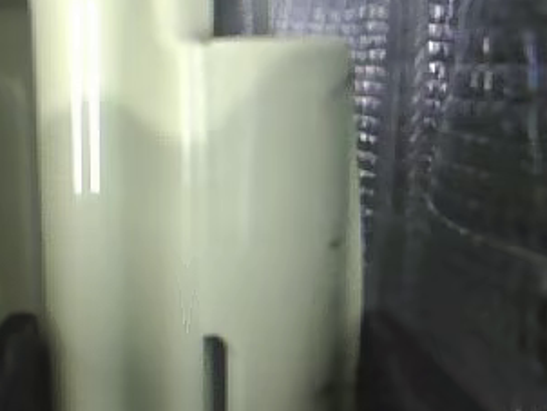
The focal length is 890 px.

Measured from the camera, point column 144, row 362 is 9.8 centimeters away.
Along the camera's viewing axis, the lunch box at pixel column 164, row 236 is 9.5 centimeters out.
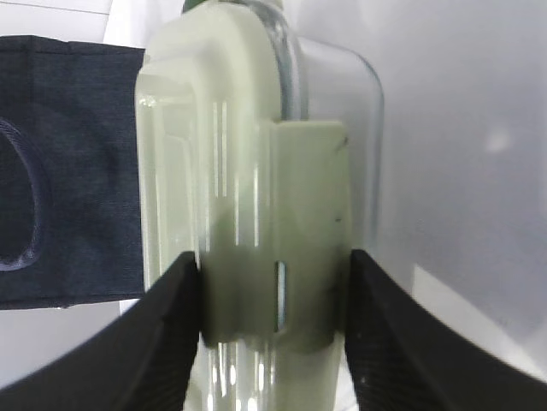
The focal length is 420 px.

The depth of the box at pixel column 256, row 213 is 9.6 centimeters.
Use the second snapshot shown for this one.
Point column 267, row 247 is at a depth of 9.7 centimeters.
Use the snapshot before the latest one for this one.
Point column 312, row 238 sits 10.0 centimeters from the camera.
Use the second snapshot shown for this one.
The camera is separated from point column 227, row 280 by 10.3 centimeters.
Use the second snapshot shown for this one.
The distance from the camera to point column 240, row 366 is 10.6 centimeters.
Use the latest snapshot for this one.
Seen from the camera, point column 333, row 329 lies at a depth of 10.8 centimeters.
